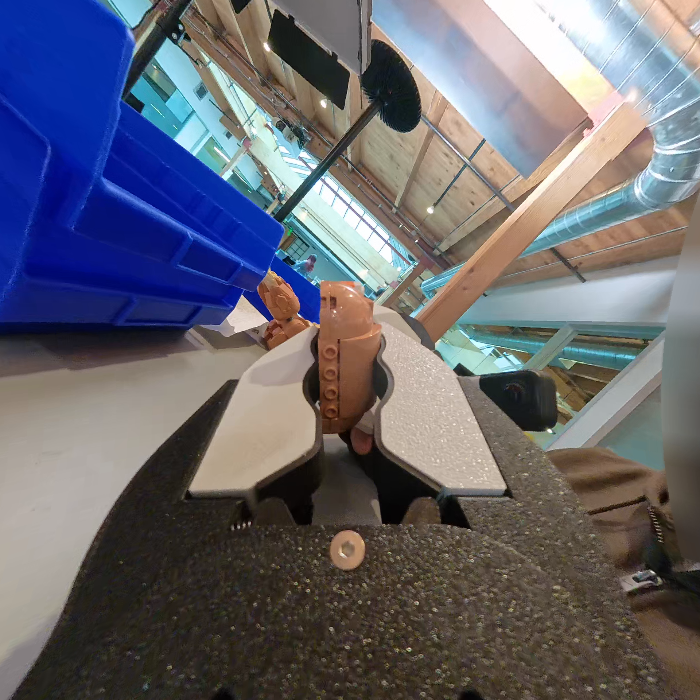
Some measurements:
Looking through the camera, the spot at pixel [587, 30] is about 1318 millimeters away.
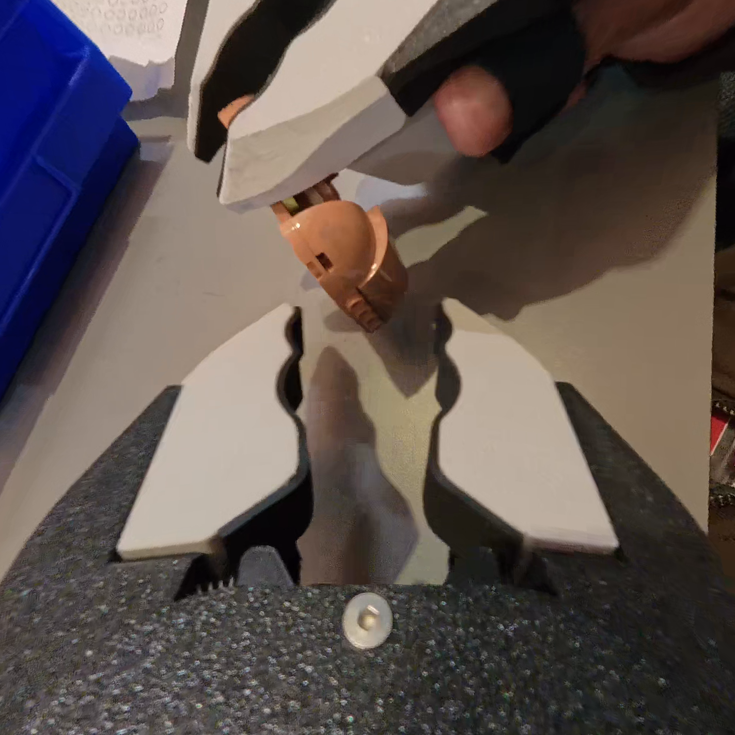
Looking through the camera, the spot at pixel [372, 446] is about 151 millimeters away.
